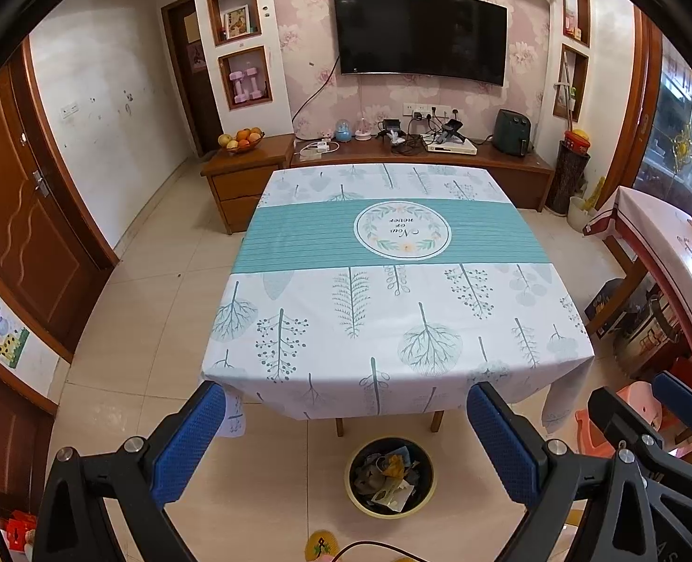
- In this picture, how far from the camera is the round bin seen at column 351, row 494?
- 56.6 cm
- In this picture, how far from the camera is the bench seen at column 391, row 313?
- 44.2 cm
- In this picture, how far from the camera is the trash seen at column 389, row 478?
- 65.4 cm
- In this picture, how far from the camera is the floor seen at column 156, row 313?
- 132.6 cm
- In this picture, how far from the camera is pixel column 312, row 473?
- 80.7 cm
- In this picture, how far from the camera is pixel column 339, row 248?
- 55.2 cm
